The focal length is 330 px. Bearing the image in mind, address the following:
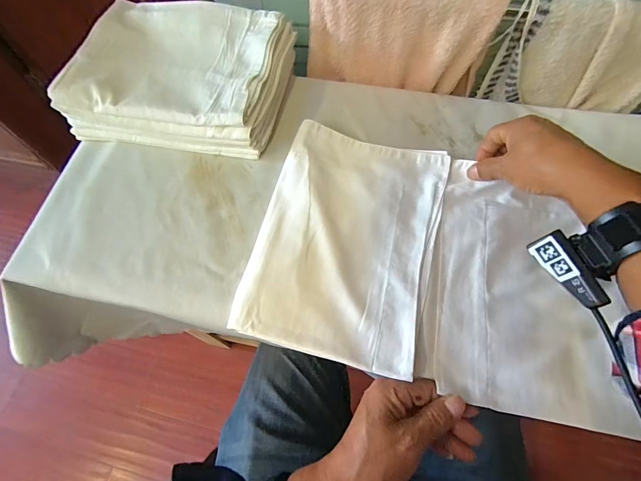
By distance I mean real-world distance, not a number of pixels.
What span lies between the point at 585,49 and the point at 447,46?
0.155 metres

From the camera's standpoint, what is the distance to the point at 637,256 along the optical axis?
0.857ft

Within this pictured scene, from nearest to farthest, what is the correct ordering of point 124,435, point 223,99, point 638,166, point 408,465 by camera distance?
point 408,465 → point 223,99 → point 638,166 → point 124,435

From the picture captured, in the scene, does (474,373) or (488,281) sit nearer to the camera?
(474,373)

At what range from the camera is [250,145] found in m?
0.416

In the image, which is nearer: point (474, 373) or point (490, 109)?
point (474, 373)

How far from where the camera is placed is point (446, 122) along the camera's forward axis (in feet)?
1.579

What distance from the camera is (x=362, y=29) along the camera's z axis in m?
0.442

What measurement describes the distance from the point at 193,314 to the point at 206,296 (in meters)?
0.023

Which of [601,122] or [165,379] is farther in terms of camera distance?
[165,379]

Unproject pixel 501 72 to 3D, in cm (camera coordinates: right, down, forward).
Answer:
(25.9, -24.2, 48.9)

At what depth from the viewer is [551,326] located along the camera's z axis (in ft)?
1.153

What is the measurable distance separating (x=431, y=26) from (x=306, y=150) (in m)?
0.217

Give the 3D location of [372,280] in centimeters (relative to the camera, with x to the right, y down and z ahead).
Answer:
(5.6, 4.3, 36.9)

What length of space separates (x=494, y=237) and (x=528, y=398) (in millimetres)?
164

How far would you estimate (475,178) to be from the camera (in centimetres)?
41.3

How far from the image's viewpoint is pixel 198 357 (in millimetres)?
1063

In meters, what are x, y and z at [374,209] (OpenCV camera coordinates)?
(0.065, -0.037, 0.404)

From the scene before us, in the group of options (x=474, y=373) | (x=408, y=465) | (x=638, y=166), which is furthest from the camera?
(x=638, y=166)

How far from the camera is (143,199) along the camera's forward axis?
41.9 centimetres

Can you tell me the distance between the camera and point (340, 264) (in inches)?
14.64

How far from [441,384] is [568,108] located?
452 millimetres

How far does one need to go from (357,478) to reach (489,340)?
181 mm
